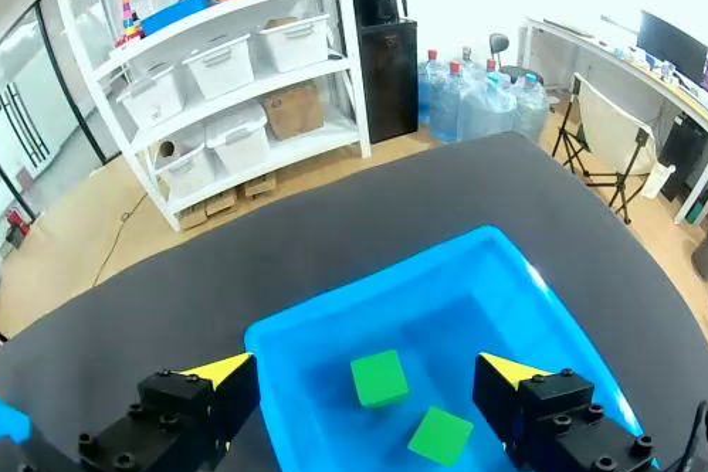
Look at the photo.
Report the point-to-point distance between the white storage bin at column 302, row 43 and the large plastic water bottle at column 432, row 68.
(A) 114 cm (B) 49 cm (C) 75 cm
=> C
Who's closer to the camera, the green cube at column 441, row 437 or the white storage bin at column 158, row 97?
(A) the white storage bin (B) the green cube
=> B
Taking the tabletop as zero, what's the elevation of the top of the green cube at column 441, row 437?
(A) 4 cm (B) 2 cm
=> A
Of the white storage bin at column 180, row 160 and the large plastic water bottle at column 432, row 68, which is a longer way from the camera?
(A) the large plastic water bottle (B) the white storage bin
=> A
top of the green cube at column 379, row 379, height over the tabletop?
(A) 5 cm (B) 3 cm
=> B
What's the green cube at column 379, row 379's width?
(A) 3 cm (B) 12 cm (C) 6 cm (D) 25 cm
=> A
